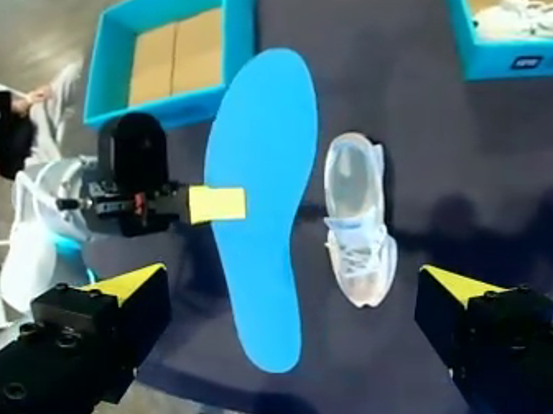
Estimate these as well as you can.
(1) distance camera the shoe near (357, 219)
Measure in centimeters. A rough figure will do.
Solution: around 44 centimeters
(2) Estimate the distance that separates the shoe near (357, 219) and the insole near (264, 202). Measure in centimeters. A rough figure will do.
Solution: around 22 centimeters
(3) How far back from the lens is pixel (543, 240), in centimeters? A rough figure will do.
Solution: around 47 centimeters
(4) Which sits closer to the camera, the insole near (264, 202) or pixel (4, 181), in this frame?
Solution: the insole near (264, 202)
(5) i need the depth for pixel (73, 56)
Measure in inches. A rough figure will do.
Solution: around 84 inches
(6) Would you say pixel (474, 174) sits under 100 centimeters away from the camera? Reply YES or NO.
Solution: YES
